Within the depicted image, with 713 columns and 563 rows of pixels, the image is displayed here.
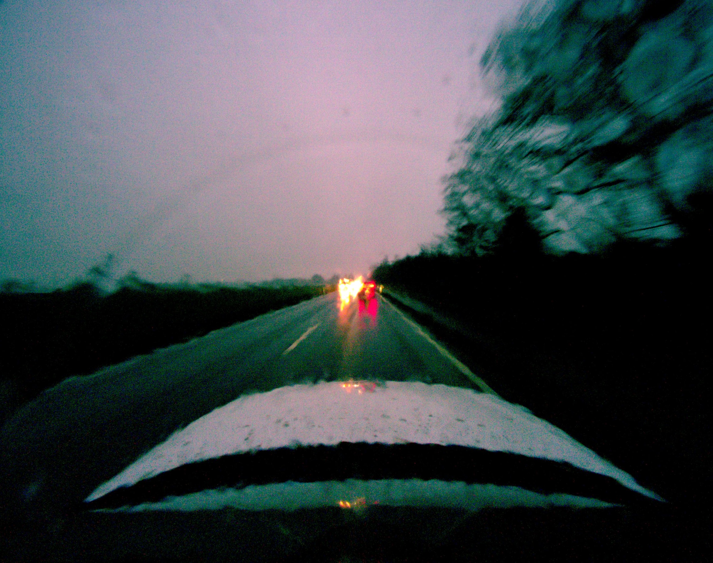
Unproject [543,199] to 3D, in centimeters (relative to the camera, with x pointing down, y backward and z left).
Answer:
(-234, -786, -536)

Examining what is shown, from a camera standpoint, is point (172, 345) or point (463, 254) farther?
point (463, 254)

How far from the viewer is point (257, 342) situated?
7.01m

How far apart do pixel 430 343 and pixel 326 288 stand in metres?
34.5

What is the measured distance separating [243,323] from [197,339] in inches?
127

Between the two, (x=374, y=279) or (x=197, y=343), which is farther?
(x=374, y=279)

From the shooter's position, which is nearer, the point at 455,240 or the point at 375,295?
the point at 375,295

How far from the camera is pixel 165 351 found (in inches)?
269

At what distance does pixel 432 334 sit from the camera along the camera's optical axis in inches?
312

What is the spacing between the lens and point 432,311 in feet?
47.6

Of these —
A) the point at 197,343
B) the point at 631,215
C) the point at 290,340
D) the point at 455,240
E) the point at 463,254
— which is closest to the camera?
the point at 290,340

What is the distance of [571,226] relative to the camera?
10460mm

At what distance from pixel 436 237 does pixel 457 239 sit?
663 cm

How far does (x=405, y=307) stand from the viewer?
1562 cm

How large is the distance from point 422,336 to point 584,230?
28.6ft

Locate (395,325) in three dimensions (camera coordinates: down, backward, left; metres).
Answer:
(1.50, -8.95, -1.15)

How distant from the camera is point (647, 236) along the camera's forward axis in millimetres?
11814

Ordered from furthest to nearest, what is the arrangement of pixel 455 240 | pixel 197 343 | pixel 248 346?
pixel 455 240, pixel 197 343, pixel 248 346

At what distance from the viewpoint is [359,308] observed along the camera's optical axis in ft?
83.4

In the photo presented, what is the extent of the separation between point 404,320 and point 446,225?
259 inches

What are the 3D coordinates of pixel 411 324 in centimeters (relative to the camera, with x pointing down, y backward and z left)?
(153, -932, -176)

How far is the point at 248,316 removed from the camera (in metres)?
14.5

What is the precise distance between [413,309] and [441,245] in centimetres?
2185
